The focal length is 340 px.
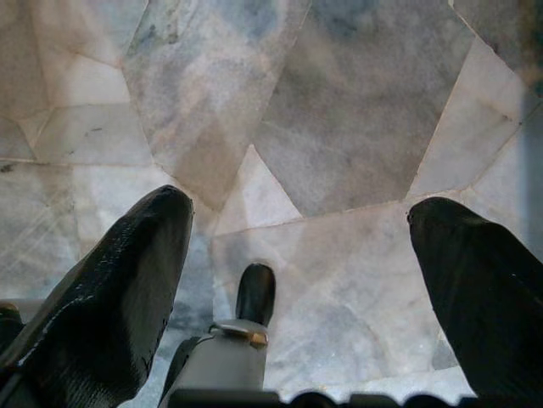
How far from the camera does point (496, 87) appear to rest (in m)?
0.628

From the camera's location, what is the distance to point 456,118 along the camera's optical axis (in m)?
0.631

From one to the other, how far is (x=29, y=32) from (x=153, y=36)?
261 mm

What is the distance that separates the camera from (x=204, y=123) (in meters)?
0.661

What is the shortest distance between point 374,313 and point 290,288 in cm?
16.2

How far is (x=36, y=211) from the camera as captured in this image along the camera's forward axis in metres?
0.688

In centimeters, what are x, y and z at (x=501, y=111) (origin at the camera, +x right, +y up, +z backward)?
(41.9, 16.4, -62.7)

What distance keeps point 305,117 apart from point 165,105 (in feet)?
0.892

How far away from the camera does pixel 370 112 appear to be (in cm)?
63.9

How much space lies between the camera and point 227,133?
657 mm

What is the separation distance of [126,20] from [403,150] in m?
0.594

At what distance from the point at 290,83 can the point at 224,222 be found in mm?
290

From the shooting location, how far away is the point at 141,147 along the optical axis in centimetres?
67.2

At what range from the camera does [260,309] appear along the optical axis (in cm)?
61.0

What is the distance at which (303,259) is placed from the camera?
2.124 feet

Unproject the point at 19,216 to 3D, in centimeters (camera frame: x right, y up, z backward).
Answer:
(-50.7, -3.0, -69.1)

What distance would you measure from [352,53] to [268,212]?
1.108ft

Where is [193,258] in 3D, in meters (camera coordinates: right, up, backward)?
(-0.148, -0.109, -0.659)
